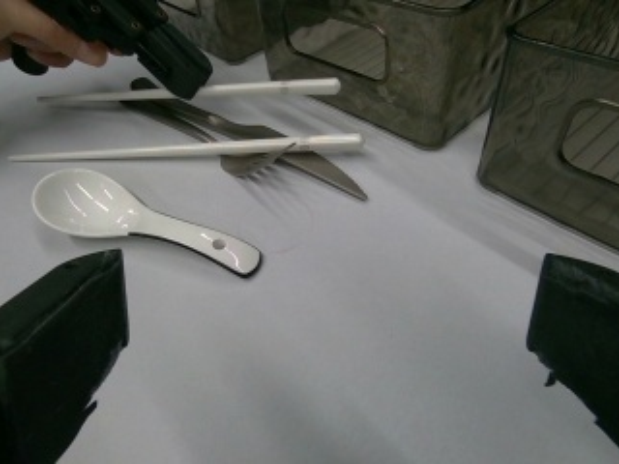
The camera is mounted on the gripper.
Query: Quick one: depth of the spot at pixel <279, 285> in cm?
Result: 18.9
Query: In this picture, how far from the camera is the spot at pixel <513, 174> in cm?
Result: 20.1
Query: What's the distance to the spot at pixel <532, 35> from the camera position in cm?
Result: 17.8
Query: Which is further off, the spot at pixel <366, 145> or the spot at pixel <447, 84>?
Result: spot at pixel <366, 145>
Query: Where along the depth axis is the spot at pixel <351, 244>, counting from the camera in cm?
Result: 20.1
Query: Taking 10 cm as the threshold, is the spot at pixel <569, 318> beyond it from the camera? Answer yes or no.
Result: No.
